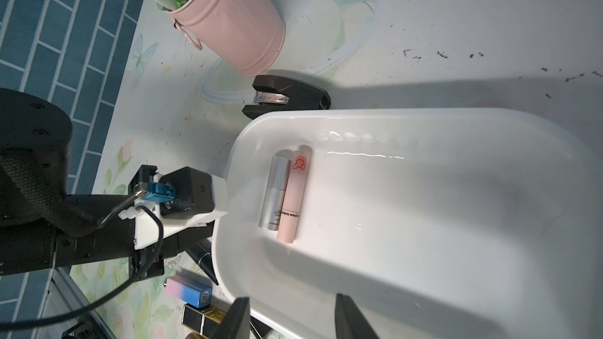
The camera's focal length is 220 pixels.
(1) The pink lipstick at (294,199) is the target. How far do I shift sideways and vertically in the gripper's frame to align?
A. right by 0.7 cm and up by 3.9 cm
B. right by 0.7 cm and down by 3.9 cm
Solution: B
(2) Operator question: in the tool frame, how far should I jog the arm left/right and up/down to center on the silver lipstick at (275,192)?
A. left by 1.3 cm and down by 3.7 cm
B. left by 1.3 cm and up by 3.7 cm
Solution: A
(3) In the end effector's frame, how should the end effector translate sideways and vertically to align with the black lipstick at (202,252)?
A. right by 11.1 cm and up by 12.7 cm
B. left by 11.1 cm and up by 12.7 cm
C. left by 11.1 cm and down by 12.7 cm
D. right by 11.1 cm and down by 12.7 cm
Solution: C
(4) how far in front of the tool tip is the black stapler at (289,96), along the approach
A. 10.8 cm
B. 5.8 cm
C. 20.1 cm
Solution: C
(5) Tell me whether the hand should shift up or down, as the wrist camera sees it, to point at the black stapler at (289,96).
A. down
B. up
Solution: B
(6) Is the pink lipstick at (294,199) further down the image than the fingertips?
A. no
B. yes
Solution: A
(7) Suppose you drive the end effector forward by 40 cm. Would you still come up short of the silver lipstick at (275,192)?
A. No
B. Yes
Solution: A
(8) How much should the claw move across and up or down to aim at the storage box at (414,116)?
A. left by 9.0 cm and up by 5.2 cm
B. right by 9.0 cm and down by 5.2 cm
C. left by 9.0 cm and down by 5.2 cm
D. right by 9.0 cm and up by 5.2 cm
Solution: D
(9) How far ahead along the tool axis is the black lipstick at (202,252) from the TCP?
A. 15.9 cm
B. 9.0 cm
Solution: A
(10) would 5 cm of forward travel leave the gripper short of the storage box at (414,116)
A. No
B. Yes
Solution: B
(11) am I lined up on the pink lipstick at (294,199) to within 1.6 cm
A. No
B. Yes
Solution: A
